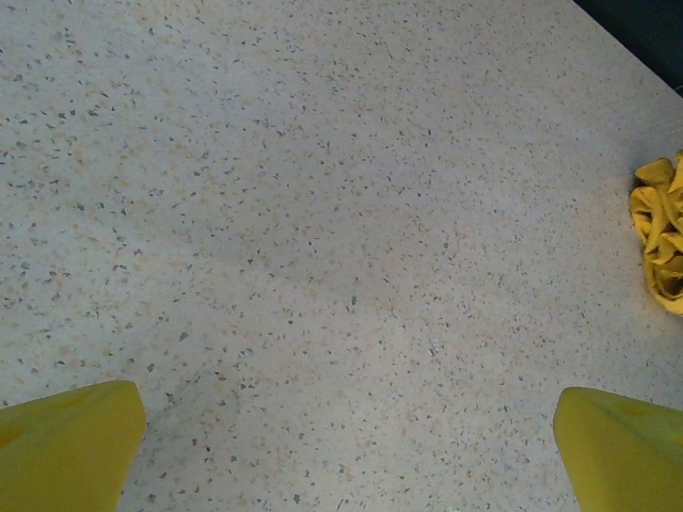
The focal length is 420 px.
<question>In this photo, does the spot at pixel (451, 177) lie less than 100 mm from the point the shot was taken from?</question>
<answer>No</answer>
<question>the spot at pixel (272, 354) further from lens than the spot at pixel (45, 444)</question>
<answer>Yes</answer>
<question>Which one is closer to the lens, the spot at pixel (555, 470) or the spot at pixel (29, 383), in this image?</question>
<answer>The spot at pixel (29, 383)</answer>
